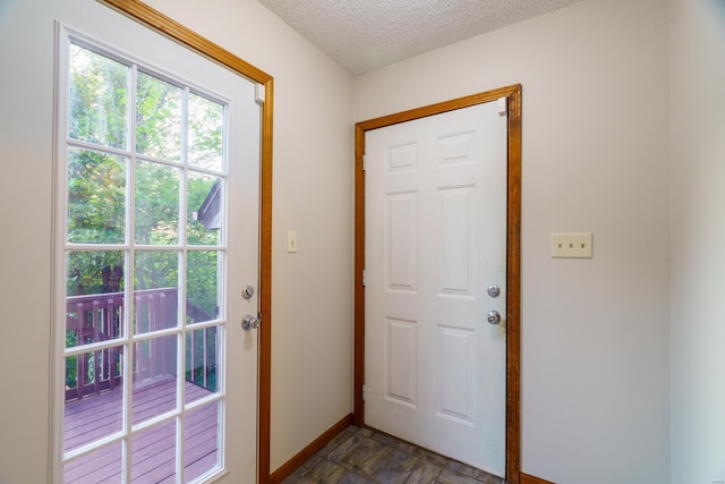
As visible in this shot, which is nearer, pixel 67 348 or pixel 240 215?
pixel 67 348

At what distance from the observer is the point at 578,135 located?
4.87 feet

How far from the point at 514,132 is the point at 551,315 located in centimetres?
92

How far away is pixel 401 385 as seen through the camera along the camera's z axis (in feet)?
6.43

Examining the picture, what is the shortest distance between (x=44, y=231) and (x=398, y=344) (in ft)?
5.51

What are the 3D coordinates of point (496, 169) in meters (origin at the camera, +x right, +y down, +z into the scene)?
(0.69, -0.37, 1.66)

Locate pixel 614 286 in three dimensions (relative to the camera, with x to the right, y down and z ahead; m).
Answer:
(1.11, 0.19, 1.41)

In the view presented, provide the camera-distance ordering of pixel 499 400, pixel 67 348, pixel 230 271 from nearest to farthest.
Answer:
pixel 67 348 → pixel 230 271 → pixel 499 400

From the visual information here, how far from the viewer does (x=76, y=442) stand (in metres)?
0.98

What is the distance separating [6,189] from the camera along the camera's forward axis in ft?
2.78

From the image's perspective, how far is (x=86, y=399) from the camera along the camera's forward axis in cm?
100

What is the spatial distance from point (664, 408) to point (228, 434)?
6.00 feet

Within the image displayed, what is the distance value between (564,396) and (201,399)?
161cm

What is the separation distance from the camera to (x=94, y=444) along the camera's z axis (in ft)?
3.30

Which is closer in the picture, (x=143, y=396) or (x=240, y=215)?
(x=143, y=396)

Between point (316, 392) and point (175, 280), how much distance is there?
107 centimetres

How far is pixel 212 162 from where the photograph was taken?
1.34 meters

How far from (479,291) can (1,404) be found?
1795 mm

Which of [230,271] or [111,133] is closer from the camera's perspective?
[111,133]

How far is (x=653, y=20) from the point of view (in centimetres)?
135

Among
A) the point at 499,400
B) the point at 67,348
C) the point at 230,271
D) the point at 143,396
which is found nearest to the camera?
the point at 67,348

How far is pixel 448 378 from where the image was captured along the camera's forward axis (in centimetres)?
180

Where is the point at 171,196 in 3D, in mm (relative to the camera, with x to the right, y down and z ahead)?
(-722, -171, 1214)
